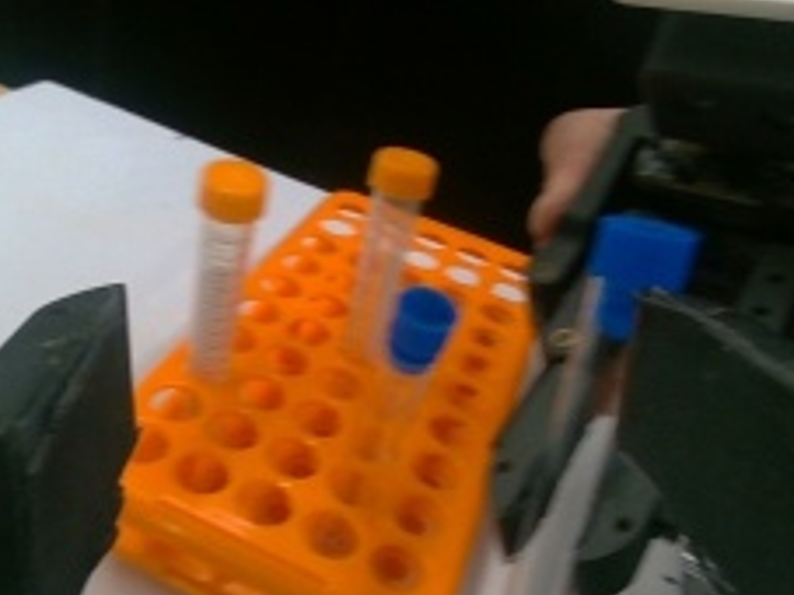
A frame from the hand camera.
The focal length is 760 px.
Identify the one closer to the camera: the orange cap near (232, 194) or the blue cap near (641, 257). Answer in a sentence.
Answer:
Between the orange cap near (232, 194) and the blue cap near (641, 257), the one more in the foreground is the blue cap.
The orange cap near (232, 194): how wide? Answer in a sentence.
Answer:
The estimated width of the orange cap near (232, 194) is 1.9 centimetres.
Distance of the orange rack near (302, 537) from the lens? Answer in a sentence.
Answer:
The range from the camera to the orange rack near (302, 537) is 22.9 centimetres.
